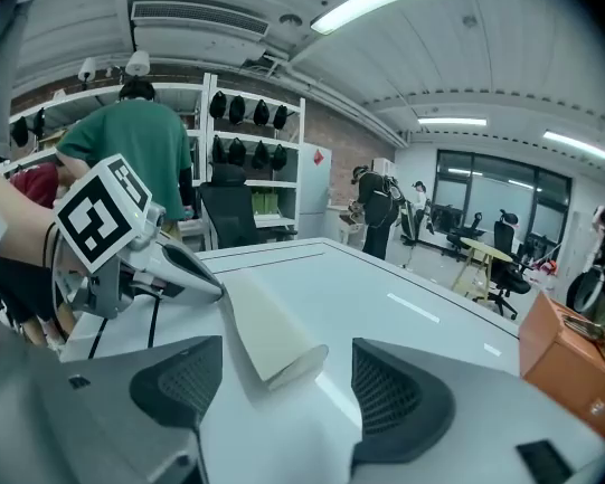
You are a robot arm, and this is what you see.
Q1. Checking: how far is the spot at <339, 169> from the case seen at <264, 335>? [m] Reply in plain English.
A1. In the real scene, the spot at <339, 169> and the case seen at <264, 335> are separated by 3.5 metres, point to point.

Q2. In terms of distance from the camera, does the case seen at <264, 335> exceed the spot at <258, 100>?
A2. no

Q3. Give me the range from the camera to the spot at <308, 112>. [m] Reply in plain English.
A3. The camera is separated from the spot at <308, 112> by 2.4 metres.

